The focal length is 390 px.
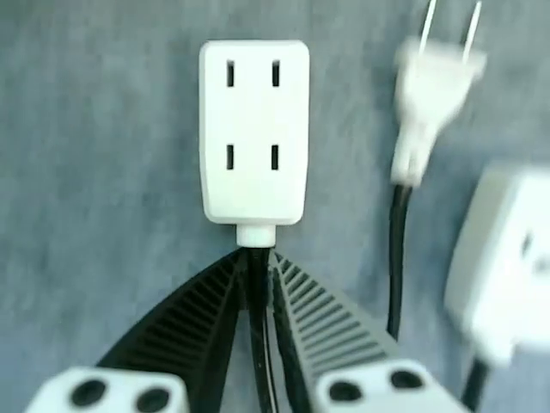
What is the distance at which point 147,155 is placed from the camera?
12.0 cm

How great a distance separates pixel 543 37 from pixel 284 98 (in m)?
0.077

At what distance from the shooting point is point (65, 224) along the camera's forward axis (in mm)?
125

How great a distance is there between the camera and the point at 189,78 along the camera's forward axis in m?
0.118

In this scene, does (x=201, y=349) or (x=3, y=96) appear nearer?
(x=201, y=349)

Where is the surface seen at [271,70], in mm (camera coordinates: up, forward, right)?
(38, 107, -1)

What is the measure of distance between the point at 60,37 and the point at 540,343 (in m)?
0.167

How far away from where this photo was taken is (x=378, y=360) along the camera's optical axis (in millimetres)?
82

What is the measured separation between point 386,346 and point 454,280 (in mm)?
45

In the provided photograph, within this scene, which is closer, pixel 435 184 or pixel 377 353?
pixel 377 353

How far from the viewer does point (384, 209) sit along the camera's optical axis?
4.73 inches

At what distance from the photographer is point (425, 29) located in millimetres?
113

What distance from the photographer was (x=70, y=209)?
4.90 inches

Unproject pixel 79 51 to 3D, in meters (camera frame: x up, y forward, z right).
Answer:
(0.047, 0.117, -0.058)

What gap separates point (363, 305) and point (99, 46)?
0.113 m

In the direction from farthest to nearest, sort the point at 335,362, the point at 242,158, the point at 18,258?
the point at 18,258 → the point at 242,158 → the point at 335,362

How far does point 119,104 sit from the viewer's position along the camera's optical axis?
11.8 centimetres

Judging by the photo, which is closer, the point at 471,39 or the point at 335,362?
the point at 335,362

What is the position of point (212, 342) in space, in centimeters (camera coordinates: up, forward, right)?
(-3.2, 9.2, -1.5)

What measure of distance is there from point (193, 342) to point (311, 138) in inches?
2.63

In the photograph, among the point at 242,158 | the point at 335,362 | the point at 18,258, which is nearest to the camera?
the point at 335,362

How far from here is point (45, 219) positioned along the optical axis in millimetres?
125

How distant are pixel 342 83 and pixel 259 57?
2.6cm
